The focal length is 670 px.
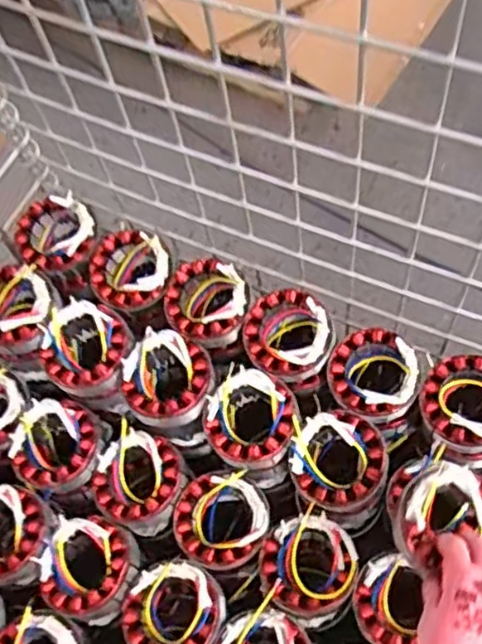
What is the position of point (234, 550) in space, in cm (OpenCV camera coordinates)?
(-0.5, 20.9, 60.5)

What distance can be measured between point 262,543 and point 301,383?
0.15m

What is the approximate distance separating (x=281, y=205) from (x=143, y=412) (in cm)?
73.4

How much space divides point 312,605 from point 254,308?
27.5cm

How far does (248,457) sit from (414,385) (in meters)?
0.16

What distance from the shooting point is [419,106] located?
1.36 meters

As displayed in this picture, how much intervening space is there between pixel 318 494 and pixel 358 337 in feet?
0.50

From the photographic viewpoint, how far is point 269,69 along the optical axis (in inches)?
45.85

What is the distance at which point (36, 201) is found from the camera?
716 millimetres

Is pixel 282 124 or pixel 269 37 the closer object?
pixel 269 37

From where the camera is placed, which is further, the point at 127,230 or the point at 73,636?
the point at 127,230

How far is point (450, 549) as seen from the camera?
475 mm

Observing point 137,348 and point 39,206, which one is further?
point 39,206

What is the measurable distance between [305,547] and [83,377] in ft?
0.89

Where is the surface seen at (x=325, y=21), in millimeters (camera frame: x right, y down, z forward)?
(149, -523, 1163)

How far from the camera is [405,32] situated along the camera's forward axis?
113.1 cm

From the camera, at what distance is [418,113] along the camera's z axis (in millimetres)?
1369

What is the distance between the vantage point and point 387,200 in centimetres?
124.0

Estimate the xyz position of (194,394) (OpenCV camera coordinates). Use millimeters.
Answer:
(-43, 67, 620)

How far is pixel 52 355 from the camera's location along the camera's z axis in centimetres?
66.1

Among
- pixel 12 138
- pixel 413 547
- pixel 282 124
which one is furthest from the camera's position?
pixel 282 124

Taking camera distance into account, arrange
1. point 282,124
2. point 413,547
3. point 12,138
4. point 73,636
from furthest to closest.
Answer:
point 282,124
point 12,138
point 73,636
point 413,547

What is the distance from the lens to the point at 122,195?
2.206ft
